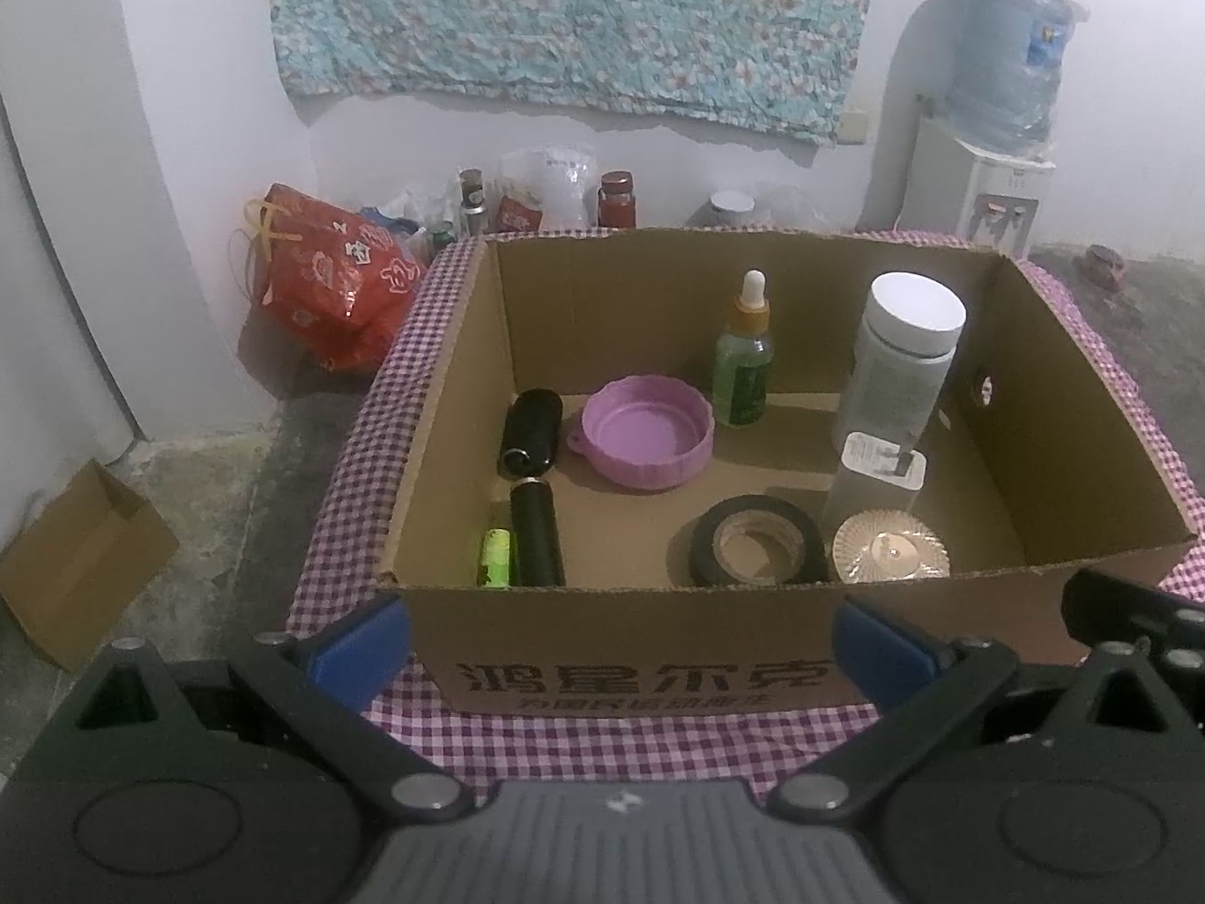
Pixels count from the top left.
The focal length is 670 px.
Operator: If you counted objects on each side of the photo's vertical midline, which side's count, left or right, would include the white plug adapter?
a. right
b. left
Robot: a
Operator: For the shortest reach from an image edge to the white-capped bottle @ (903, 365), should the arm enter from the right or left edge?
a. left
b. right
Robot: b
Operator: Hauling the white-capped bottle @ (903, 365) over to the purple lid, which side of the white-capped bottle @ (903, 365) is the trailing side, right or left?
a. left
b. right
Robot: b
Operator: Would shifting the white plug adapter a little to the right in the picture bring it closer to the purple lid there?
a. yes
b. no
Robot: b
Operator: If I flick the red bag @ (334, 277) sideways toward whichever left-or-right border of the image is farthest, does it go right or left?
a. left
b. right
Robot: b
